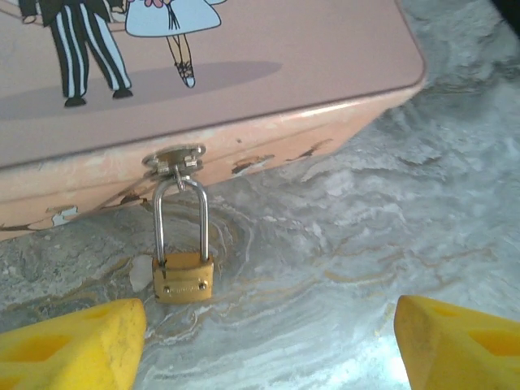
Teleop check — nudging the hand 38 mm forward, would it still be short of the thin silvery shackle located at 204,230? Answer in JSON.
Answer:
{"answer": true}
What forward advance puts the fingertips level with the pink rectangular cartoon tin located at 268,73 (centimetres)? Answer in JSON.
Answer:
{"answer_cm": 6.4}
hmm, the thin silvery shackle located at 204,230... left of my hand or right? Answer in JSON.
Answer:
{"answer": "left"}
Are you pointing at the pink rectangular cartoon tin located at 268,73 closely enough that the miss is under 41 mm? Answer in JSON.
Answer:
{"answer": false}
